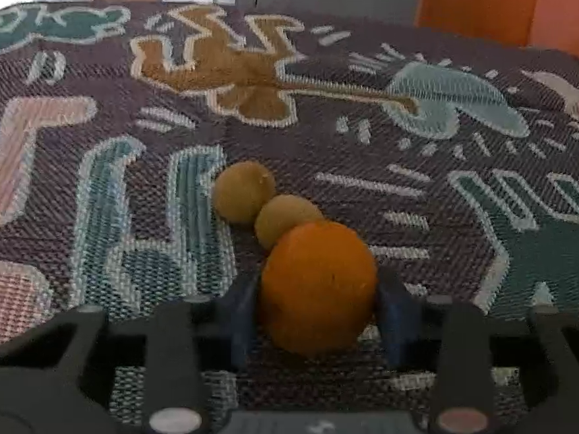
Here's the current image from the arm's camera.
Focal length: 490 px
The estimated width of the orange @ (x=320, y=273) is 3 centimetres.
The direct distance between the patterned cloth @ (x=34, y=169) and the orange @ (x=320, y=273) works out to 16 centimetres.
